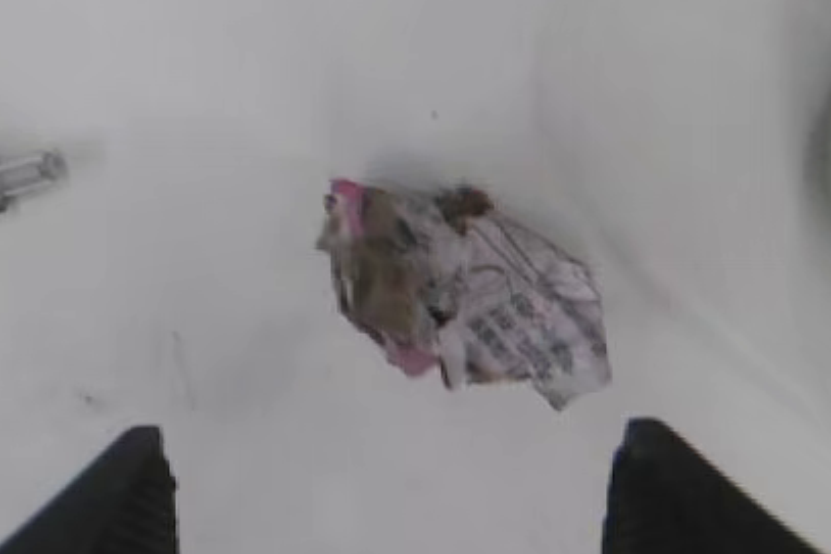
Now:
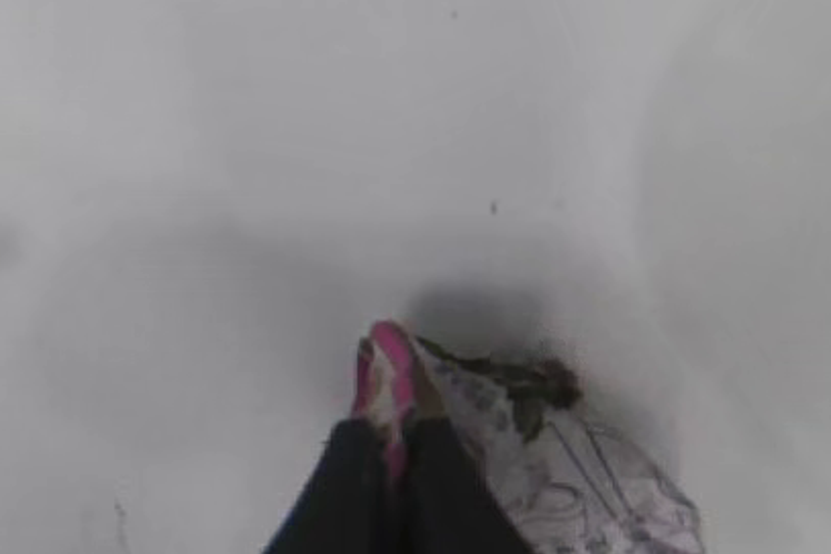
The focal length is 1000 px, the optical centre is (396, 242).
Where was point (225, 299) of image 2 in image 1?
[243, 181]
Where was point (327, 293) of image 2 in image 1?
[313, 175]
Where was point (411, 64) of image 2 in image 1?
[361, 12]
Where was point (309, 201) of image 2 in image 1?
[297, 110]
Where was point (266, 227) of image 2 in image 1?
[268, 130]
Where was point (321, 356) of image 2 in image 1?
[311, 221]
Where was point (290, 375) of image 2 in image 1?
[290, 235]
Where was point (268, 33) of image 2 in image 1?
out of view
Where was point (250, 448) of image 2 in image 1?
[264, 289]
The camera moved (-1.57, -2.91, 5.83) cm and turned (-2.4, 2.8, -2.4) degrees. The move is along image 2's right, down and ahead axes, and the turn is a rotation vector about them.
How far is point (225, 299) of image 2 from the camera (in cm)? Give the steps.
Match in image 1: (243, 181)
Lens distortion: small
With the camera's turn undone = (243, 181) rotated by (2.4, -2.8, 2.4) degrees = (196, 131)
Shift in y = 131 − 299 = -168 px
Pixels from centre = 131 − 242 = -111 px
Depth = (focal length × move down − pixels from centre × move ahead) ÷ shift = (1000 × (-2.91) − (-111) × 5.83) ÷ (-168) = (-2910 − (-647.13)) ÷ (-168) = -2262.87 ÷ (-168) = 13.5 cm
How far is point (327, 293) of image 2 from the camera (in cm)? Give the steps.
Match in image 1: (313, 175)
Lens distortion: small
With the camera's turn undone = (313, 175) rotated by (2.4, -2.8, 2.4) degrees = (267, 128)
Shift in y = 128 − 293 = -165 px
Pixels from centre = 128 − 242 = -114 px
Depth = (focal length × move down − pixels from centre × move ahead) ÷ shift = (1000 × (-2.91) − (-114) × 5.83) ÷ (-165) = (-2910 − (-664.62)) ÷ (-165) = -2245.38 ÷ (-165) = 13.6 cm
